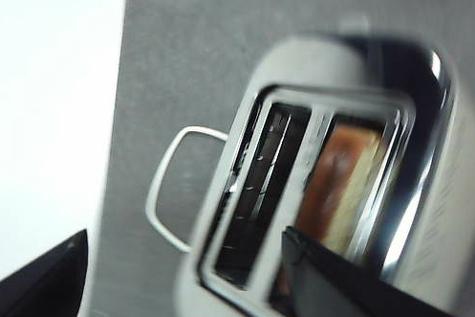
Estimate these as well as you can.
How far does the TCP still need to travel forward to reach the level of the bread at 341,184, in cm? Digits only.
14.7
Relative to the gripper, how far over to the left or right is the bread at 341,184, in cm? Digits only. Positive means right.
9.8
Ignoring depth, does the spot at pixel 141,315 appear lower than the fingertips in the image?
Yes
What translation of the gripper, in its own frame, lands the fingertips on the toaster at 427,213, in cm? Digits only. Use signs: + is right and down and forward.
14.1, 5.1, 12.4
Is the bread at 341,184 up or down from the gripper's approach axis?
down
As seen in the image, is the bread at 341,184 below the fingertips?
No
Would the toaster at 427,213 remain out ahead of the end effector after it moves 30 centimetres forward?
No
